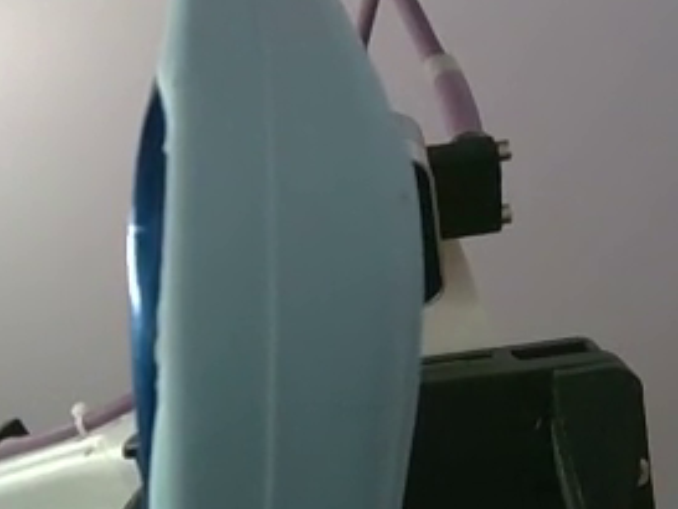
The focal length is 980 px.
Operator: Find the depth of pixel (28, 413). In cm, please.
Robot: About 85.2 cm from the camera.
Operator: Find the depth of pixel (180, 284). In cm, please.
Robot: Its depth is about 5.1 cm.
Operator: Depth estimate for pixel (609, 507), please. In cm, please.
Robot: The camera is 21.5 cm from pixel (609, 507).
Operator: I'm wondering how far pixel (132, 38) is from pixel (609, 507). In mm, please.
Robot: 649 mm
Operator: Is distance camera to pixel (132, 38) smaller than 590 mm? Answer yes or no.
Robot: no
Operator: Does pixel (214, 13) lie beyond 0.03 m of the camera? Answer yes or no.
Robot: yes
